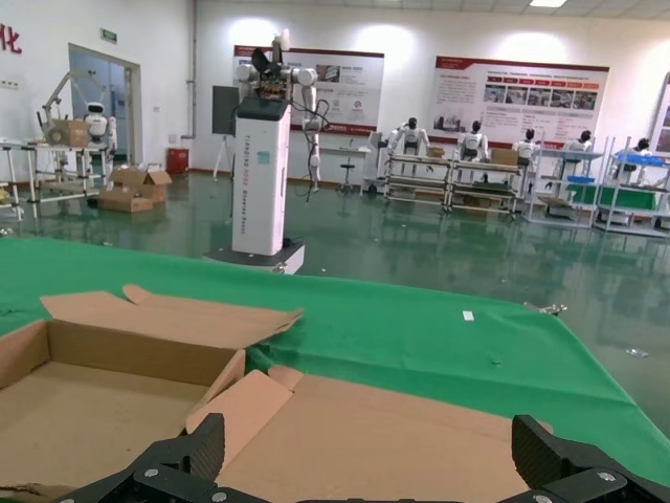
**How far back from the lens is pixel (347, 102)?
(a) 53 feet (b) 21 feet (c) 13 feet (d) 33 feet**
b

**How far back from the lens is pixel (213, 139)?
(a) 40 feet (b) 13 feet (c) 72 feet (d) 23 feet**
d

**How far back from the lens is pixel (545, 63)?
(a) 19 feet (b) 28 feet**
a

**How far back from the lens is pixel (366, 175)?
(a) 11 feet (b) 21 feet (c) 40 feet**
b

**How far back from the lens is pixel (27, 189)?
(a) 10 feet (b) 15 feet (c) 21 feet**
b

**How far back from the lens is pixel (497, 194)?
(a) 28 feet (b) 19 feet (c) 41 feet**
b

